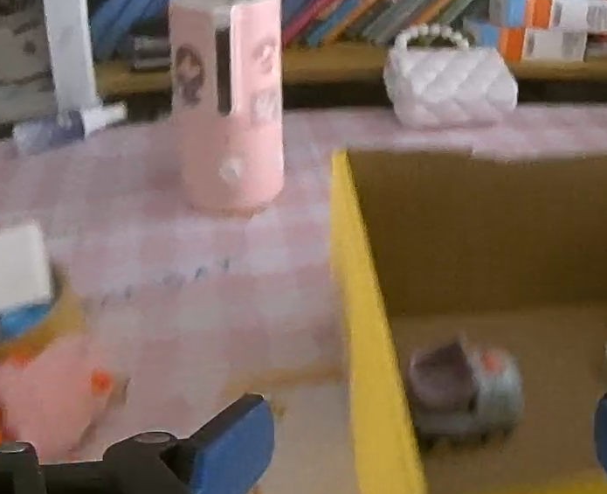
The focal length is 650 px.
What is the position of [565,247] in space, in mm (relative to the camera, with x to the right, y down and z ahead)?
(161, 1, 380)

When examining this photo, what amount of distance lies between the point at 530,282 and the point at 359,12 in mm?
438

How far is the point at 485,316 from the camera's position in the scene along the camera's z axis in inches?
15.61

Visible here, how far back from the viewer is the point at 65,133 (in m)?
0.604

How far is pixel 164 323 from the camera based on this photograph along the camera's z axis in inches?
15.84

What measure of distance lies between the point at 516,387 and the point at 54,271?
0.899 ft

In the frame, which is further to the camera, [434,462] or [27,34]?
[27,34]

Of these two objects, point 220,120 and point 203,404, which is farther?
point 220,120

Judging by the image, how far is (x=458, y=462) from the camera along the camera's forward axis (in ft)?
1.006

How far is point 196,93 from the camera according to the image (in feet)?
1.487

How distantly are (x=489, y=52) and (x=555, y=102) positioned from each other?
5.48 inches

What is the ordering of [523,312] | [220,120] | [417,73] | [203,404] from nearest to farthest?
[203,404], [523,312], [220,120], [417,73]

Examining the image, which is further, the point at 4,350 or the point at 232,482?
the point at 4,350

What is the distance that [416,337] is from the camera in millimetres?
385

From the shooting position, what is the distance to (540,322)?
39.1cm

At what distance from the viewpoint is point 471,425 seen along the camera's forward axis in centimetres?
30.2

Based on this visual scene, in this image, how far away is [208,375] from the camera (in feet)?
1.195

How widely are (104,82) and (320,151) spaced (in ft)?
0.817

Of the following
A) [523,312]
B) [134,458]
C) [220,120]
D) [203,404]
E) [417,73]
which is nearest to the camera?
[134,458]

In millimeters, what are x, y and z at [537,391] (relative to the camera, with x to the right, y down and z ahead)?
(129, 82, 343)

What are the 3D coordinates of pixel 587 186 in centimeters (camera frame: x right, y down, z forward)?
(16.6, -3.6, 35.8)

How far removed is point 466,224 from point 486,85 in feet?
0.988
